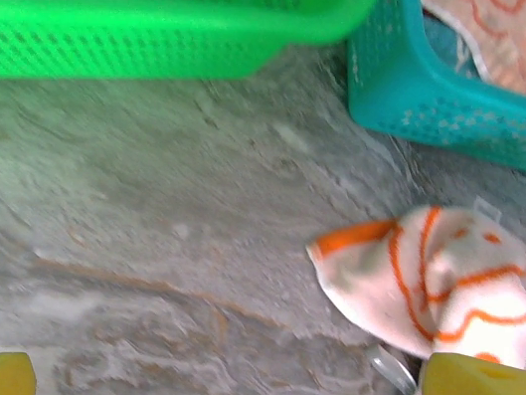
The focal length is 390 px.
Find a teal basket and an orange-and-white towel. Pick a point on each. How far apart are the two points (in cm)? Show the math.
Teal basket: pixel (407, 94), depth ≈ 24.5 cm
Orange-and-white towel: pixel (435, 280), depth ≈ 25.7 cm
Offset in the image plane ≈ 12.1 cm
Depth offset = 25.7 - 24.5 = 1.2 cm
Distance = sqrt(offset in the image plane^2 + depth offset^2) = sqrt(12.1^2 + 1.2^2) = 12.2 cm
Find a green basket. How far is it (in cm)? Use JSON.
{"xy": [152, 48], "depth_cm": 20.8}
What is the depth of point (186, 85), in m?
0.276
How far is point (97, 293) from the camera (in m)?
0.225
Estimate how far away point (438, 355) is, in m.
0.089
